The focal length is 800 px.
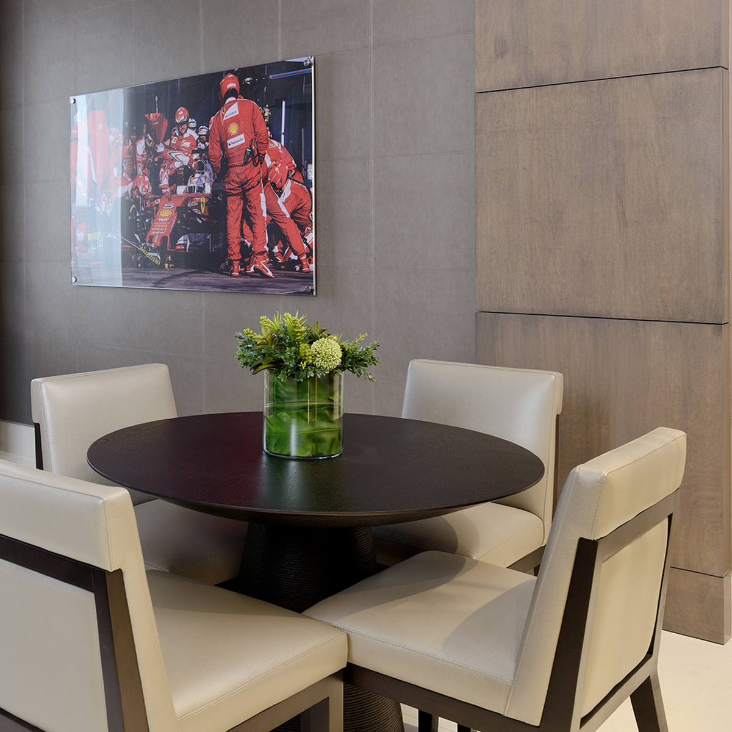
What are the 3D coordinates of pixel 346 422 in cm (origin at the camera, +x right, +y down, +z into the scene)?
(-6, 17, 248)

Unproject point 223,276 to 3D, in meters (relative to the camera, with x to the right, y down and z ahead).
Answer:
(-0.76, -0.47, 4.26)

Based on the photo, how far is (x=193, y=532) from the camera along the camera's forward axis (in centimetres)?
227

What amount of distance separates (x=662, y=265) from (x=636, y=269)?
9 centimetres

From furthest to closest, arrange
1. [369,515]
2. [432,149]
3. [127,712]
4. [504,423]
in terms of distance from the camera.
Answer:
[432,149], [504,423], [369,515], [127,712]

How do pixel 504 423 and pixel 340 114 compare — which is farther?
pixel 340 114

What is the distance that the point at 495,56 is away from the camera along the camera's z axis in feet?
10.2

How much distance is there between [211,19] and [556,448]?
118 inches

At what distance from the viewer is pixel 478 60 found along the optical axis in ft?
10.3

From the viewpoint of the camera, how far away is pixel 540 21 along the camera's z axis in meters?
2.96

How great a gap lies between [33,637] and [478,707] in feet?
2.68

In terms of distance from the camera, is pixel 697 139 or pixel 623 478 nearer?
pixel 623 478

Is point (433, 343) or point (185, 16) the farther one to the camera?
point (185, 16)

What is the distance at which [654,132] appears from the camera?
276 centimetres

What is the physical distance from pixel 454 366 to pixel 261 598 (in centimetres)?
110

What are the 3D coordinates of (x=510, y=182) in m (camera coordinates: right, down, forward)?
(0.55, -0.71, 3.07)

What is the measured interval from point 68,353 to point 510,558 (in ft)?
12.3

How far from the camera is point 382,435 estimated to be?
2293mm

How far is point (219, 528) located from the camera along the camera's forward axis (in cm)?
232

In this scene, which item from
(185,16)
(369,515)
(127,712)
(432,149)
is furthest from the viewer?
(185,16)

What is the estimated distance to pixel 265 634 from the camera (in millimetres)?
1590

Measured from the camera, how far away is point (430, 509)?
1588 mm

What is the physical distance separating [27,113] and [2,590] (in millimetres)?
4709
